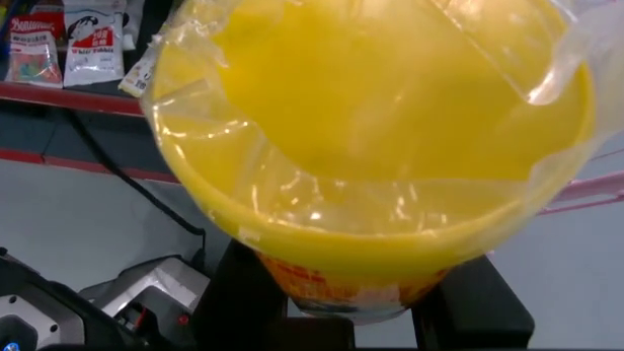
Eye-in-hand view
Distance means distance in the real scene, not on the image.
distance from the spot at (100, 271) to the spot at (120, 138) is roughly 452 millimetres
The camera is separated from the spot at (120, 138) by 1146 millimetres.
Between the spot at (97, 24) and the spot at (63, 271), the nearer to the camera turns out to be the spot at (97, 24).
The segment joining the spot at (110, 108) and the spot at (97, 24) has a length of 184 millimetres.
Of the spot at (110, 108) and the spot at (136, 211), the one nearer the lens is the spot at (110, 108).
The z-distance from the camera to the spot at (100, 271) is 1123 millimetres.
